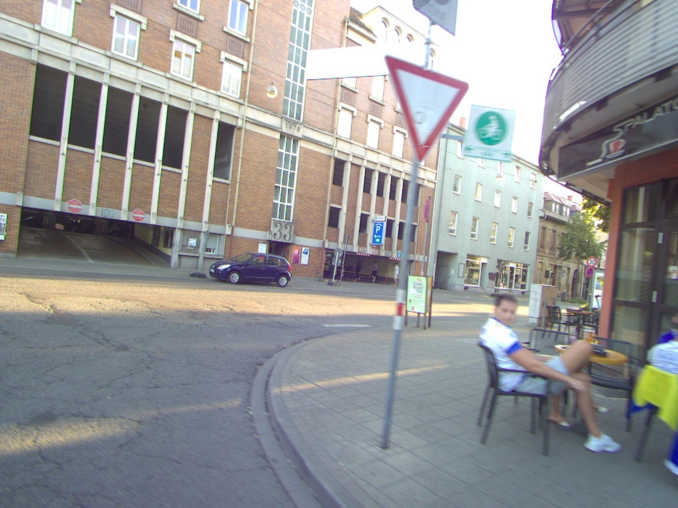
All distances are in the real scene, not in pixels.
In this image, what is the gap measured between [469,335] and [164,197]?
679 inches

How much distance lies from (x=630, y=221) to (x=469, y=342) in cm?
370

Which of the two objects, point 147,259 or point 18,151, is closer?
point 18,151

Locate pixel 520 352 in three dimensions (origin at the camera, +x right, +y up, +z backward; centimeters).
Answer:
(150, -79, -340)

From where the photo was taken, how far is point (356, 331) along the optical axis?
381 inches

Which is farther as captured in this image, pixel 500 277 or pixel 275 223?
pixel 500 277

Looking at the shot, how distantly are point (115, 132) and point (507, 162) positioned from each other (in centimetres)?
3106

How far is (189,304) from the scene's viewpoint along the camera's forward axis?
10121 millimetres

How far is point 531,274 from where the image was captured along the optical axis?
44844 mm

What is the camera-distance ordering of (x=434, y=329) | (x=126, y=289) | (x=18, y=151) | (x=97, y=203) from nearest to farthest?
(x=434, y=329) < (x=126, y=289) < (x=18, y=151) < (x=97, y=203)

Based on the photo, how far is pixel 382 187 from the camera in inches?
1426

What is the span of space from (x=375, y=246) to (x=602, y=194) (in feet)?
65.9

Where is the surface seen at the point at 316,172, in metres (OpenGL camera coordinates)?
(-1.43, 5.03, -26.95)

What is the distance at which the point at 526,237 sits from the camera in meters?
44.1

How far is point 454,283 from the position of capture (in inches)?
1443

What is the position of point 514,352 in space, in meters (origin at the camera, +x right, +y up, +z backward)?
(1.47, -0.79, -3.46)

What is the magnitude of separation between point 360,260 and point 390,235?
4.71 meters

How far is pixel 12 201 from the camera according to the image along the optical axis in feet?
57.6

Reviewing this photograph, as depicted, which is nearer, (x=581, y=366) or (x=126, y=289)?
(x=581, y=366)

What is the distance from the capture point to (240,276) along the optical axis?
1957cm

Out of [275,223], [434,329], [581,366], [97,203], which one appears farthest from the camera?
[275,223]

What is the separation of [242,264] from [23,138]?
1011cm

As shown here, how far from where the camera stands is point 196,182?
22.4 m
